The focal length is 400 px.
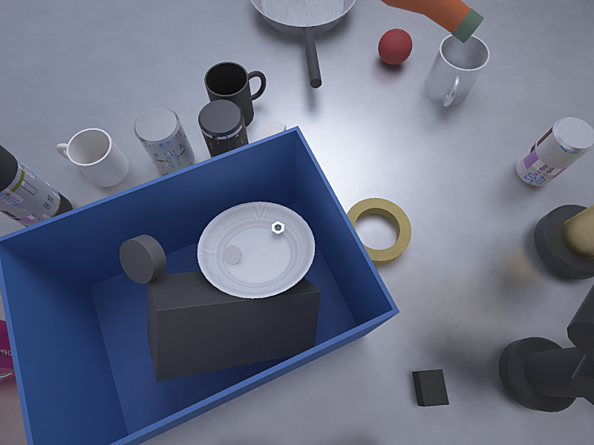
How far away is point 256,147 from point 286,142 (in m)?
0.04

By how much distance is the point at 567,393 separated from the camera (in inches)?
19.67

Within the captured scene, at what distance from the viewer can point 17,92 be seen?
798 millimetres

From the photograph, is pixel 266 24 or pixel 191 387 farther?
pixel 266 24

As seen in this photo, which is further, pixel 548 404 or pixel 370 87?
pixel 370 87

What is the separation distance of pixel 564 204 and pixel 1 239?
85.8 cm

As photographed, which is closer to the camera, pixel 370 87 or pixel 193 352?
pixel 193 352

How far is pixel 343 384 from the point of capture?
595 millimetres

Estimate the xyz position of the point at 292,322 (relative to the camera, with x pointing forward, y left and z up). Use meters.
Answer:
(0.499, 0.006, -0.127)

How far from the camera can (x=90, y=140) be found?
0.70 meters

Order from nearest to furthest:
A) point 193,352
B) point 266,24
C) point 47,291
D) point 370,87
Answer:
point 193,352, point 47,291, point 370,87, point 266,24

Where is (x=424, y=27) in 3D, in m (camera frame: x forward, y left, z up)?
(0.872, -0.281, 0.431)

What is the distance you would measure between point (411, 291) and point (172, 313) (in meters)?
0.39

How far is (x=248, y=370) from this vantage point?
599mm

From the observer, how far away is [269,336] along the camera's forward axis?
1.603ft

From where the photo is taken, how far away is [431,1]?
416mm

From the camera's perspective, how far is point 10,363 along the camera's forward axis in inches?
22.25

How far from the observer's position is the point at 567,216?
0.66m

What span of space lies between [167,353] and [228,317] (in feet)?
0.25

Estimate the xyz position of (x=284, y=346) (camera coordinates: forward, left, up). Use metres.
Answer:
(0.503, 0.016, -0.158)

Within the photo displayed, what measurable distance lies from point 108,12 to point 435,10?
77.3cm

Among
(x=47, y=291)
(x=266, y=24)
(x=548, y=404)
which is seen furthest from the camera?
(x=266, y=24)

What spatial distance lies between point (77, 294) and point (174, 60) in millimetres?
514
